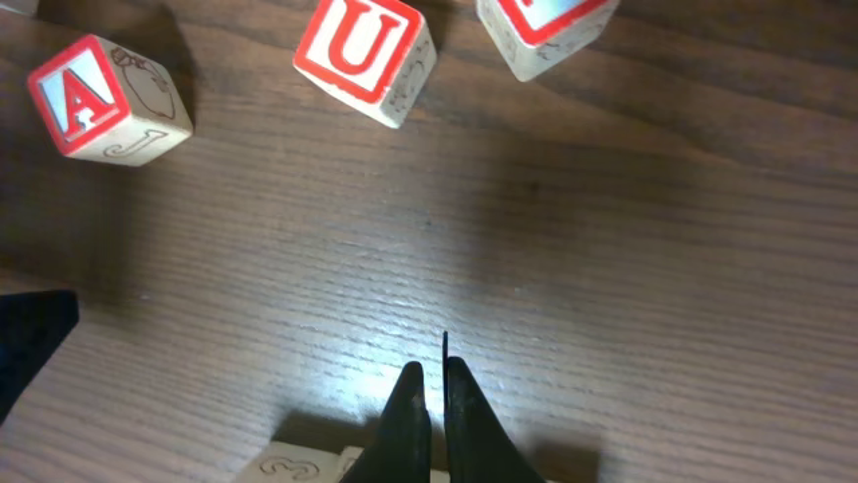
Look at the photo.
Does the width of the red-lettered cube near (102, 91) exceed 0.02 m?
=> Yes.
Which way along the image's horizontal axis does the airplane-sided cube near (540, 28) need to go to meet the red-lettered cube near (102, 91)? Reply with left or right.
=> left
